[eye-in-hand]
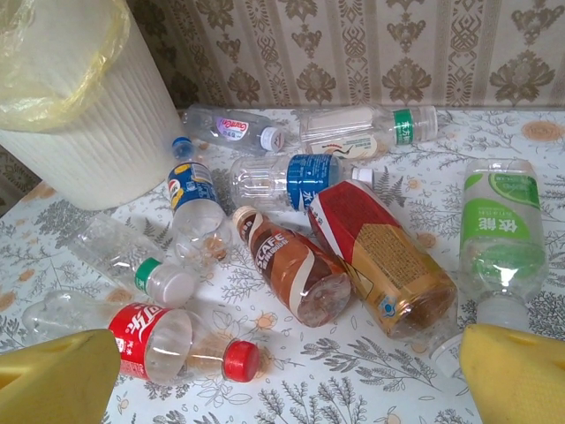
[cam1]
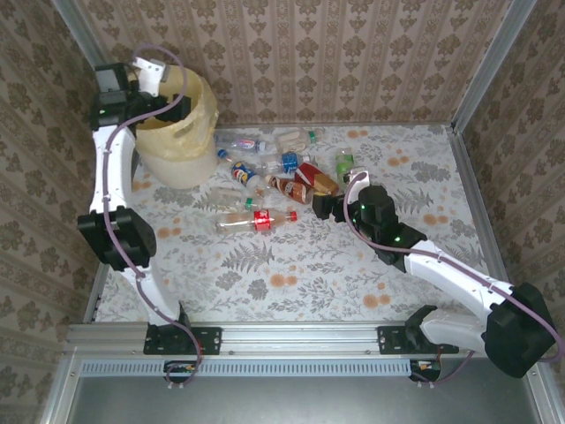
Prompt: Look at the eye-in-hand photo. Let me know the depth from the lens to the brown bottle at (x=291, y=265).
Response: 11.4 inches, roughly.

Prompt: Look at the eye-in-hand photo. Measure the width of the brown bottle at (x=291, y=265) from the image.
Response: Looks like 2.1 inches.

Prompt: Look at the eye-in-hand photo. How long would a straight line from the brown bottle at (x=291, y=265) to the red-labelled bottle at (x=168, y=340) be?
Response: Close to 4.8 inches.

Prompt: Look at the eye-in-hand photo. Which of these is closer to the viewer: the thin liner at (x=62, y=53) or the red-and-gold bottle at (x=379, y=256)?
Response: Closer: the red-and-gold bottle

